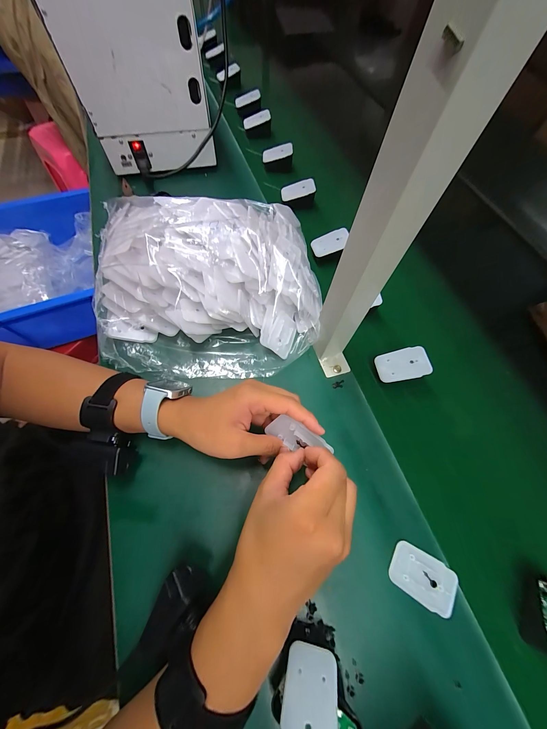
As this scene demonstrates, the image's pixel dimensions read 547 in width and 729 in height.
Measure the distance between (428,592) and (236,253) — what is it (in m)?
0.45

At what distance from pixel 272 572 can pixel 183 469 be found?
0.569 feet

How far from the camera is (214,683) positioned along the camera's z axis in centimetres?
17.3

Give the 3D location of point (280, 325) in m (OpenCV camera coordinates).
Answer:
(0.010, -0.058, 0.380)

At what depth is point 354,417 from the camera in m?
0.34

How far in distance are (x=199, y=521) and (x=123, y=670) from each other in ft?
0.42

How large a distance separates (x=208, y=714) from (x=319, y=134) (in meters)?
1.89

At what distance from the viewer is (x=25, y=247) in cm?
65.4

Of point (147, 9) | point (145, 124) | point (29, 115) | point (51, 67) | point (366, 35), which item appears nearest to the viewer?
point (147, 9)

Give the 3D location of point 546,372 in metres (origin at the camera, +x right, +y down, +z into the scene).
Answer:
(0.444, 0.013, 0.415)

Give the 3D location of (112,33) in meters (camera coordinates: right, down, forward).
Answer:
(-0.241, -0.497, 0.383)

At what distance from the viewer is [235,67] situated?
722mm

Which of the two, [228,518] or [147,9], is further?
[147,9]

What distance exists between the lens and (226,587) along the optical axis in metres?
0.20

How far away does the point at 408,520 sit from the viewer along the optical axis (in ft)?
0.98

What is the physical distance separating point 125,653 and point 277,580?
0.20 metres

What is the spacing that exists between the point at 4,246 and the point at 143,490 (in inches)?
30.75

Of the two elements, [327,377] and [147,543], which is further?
[327,377]

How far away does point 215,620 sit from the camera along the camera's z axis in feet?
0.63

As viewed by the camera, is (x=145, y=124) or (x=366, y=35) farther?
(x=366, y=35)

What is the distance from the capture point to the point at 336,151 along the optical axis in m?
1.35

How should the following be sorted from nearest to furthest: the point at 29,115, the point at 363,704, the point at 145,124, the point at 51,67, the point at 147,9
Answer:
the point at 363,704 → the point at 147,9 → the point at 145,124 → the point at 51,67 → the point at 29,115

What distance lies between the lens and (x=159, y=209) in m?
0.37
